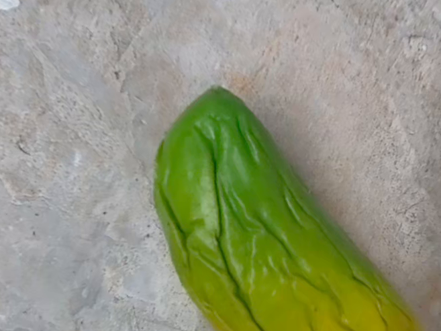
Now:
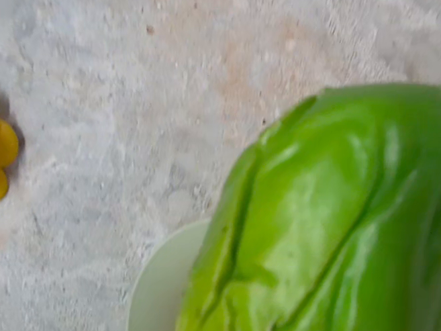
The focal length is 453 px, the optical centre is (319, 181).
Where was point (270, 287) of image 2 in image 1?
moved
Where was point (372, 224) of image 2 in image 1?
moved
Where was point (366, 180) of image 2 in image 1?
moved
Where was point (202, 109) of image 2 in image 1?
out of view
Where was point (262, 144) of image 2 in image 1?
moved
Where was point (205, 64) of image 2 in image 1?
out of view
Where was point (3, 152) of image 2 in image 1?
out of view
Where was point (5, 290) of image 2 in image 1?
out of view
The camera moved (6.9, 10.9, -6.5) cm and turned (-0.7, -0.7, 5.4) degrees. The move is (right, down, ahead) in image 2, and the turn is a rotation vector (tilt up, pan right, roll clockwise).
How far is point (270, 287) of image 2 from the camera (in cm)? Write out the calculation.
Same point in image 1: it moved, so can't triangulate
Estimated depth ≈ 6.0 cm
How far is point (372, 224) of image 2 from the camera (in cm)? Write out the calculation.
Same point in image 1: it moved, so can't triangulate
Estimated depth ≈ 6.0 cm
